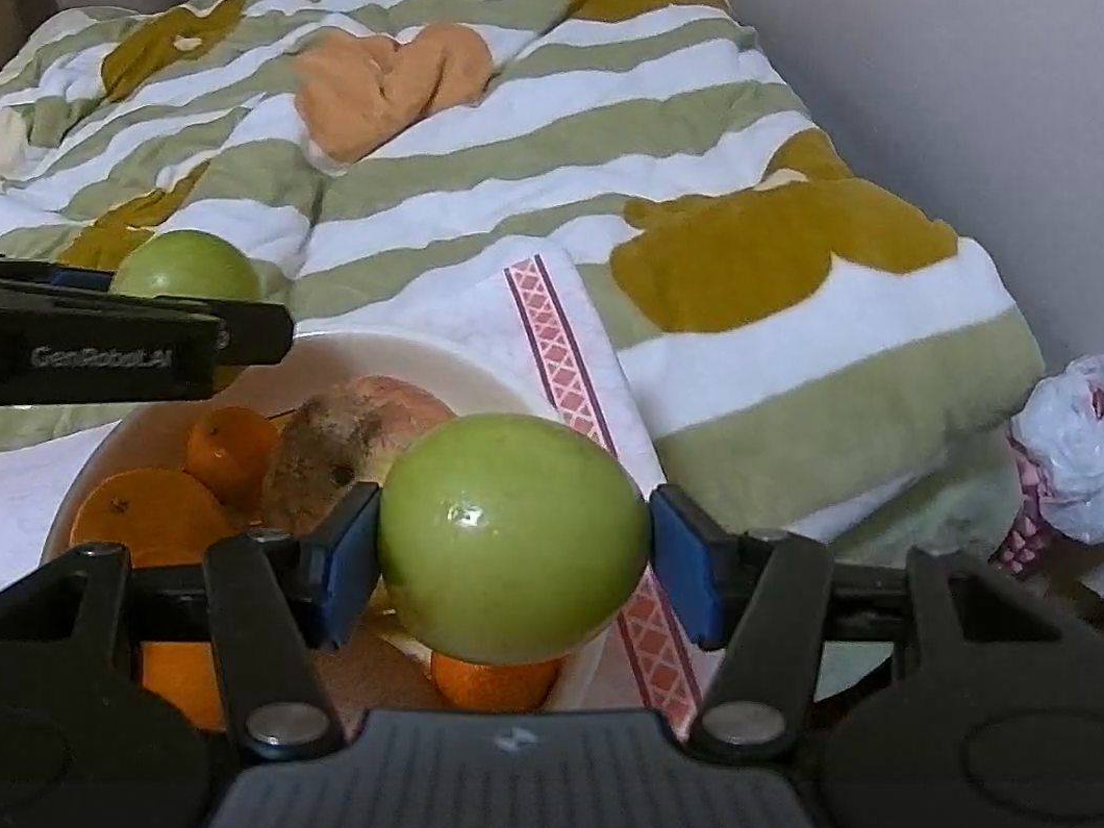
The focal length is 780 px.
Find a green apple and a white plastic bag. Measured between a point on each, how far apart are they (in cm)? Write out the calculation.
Green apple: pixel (510, 527), depth ≈ 11.9 cm
White plastic bag: pixel (1088, 423), depth ≈ 52.3 cm
Offset in the image plane ≈ 49.5 cm
Depth offset = 52.3 - 11.9 = 40.4 cm
Total distance = √(offset in the image plane² + depth offset²) = √(49.5² + 40.4²) = 63.9 cm
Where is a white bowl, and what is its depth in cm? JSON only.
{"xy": [151, 432], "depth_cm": 27.6}
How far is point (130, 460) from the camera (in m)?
0.272
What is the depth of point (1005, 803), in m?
0.040
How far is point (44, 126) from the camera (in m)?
0.898
